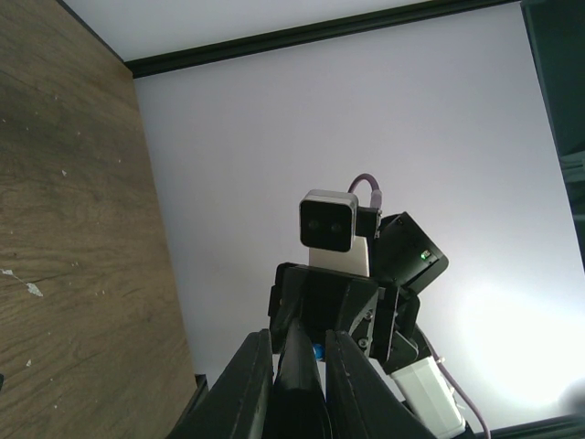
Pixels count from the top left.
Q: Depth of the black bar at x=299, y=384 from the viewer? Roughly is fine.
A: 7 centimetres
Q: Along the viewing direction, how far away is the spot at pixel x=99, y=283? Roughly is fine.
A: 49 centimetres
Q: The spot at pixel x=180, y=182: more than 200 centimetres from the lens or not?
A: no
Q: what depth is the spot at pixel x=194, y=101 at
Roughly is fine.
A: 83 centimetres
